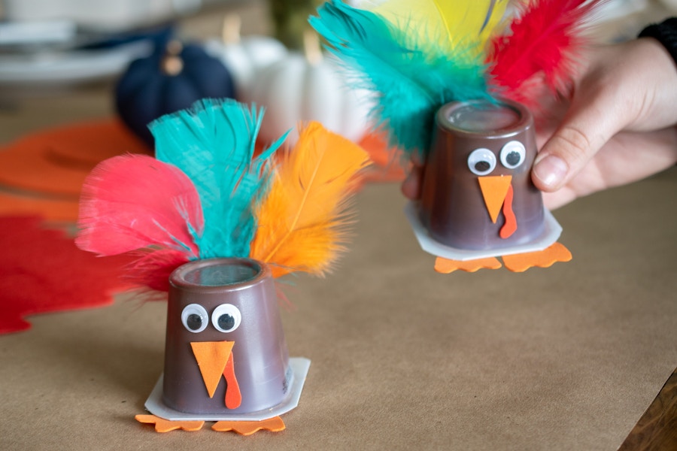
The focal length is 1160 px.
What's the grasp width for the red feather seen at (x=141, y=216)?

~51 mm

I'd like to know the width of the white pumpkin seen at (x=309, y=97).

~88 mm

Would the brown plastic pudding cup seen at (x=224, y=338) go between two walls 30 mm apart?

no

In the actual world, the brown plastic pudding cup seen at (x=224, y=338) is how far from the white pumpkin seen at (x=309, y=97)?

~387 mm

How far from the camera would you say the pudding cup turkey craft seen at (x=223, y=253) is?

~515 mm

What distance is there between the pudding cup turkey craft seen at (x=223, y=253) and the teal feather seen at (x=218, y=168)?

~38 mm

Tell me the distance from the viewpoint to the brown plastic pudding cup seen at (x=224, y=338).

~487 mm

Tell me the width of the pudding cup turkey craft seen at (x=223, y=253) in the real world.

~115 mm

